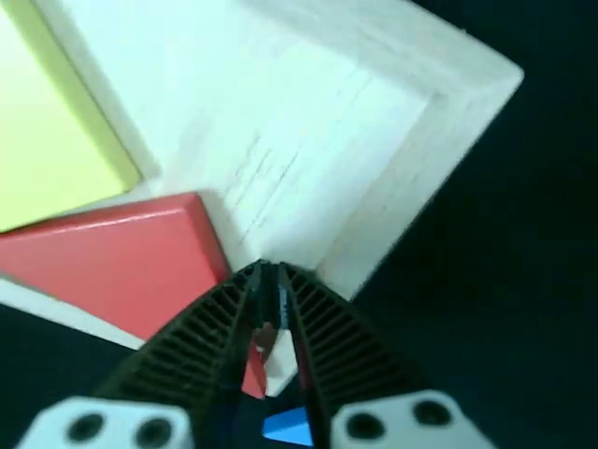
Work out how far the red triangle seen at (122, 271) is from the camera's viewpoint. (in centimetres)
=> Around 12.7 cm.
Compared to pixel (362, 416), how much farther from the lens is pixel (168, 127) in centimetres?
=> By about 3.4 cm.
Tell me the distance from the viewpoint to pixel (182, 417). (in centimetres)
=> Approximately 7.5 cm.
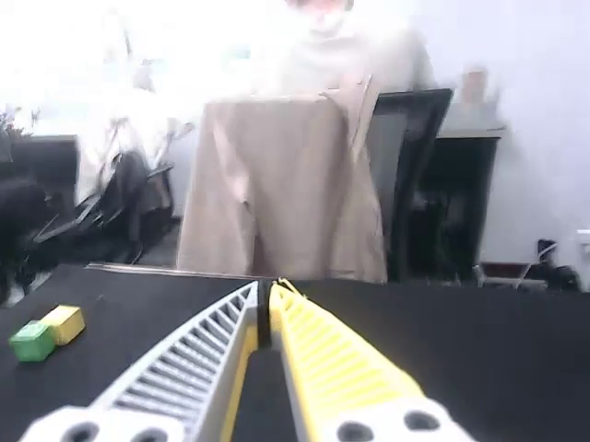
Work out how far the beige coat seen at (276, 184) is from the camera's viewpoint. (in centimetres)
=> Around 73.4 cm.
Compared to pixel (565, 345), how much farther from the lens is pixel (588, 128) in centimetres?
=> By about 71.4 cm.
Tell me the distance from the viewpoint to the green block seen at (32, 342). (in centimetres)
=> Approximately 46.3 cm.
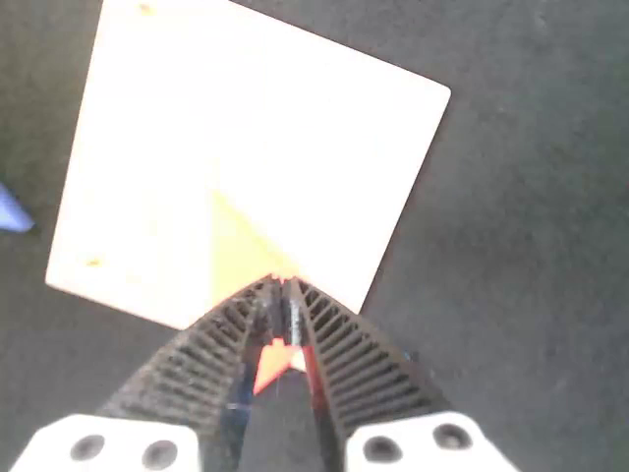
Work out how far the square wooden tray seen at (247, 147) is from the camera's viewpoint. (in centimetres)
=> Around 17.3 cm.
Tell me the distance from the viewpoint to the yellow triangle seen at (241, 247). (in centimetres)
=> Approximately 18.3 cm.
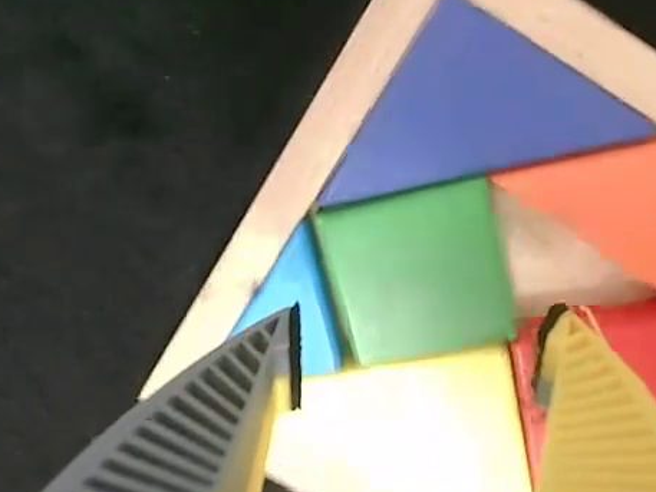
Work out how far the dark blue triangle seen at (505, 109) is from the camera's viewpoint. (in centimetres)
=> Around 12.1 cm.
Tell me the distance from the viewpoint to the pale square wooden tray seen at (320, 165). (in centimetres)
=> Approximately 12.8 cm.
